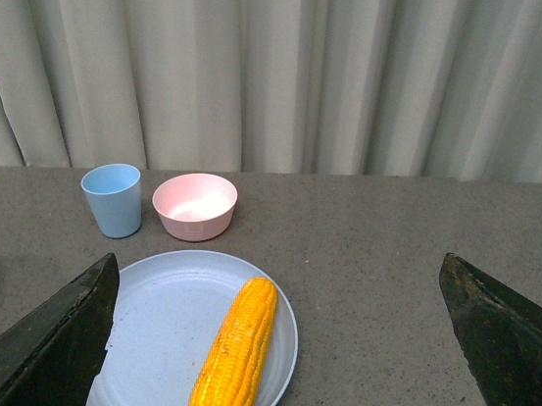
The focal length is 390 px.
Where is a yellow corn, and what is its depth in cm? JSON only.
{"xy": [229, 379], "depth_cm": 31.7}
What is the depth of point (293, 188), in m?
0.665
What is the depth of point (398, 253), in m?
0.519
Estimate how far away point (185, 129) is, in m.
0.671
